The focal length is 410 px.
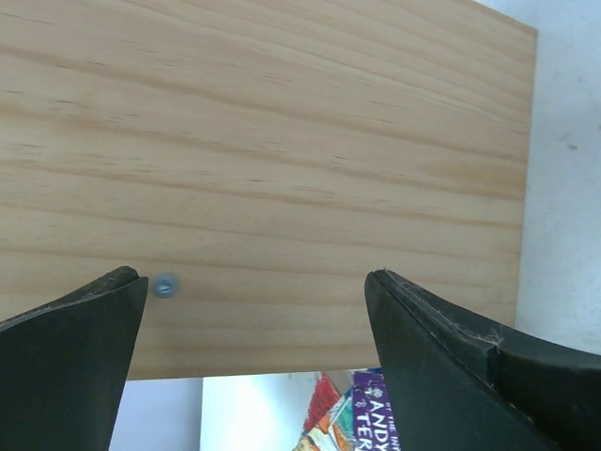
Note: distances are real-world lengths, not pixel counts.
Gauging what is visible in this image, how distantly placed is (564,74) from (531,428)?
0.242 m

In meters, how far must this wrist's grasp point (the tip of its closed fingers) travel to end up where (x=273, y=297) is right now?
0.033

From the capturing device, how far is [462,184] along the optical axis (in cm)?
23.1

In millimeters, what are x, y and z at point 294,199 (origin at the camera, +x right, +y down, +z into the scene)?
(-3, -11, 183)

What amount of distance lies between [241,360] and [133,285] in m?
0.063

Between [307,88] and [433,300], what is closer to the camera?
[433,300]

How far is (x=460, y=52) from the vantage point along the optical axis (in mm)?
229

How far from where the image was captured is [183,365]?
0.524 ft

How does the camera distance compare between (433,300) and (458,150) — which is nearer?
(433,300)

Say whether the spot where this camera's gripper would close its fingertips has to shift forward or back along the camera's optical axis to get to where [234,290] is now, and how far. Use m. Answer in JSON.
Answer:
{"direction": "forward", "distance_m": 0.021}

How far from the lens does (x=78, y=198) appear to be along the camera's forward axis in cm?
14.1

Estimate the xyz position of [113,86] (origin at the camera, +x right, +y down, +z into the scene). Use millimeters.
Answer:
(-70, -52, 146)

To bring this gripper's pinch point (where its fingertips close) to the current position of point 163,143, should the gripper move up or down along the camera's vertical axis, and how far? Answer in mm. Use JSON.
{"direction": "up", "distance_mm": 50}

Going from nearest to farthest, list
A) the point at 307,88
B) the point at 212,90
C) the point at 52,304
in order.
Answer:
the point at 52,304 → the point at 212,90 → the point at 307,88

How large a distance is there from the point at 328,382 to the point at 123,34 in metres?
0.330

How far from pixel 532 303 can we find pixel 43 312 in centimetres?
25.0

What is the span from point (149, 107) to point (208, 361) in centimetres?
10.4

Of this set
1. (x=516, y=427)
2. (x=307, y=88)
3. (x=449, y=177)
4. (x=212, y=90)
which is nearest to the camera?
(x=516, y=427)

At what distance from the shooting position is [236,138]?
169 millimetres

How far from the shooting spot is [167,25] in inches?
6.09

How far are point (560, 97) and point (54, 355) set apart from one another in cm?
27.6

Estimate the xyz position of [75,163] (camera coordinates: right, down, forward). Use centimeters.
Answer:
(-8.2, -2.2, 14.0)

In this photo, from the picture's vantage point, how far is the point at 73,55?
13.9 centimetres

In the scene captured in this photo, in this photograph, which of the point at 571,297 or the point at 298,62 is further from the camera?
the point at 571,297

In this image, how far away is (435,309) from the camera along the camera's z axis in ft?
0.343

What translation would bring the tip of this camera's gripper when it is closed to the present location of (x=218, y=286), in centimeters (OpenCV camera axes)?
(-1.7, 0.7, 1.8)

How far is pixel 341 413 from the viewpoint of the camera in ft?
1.039
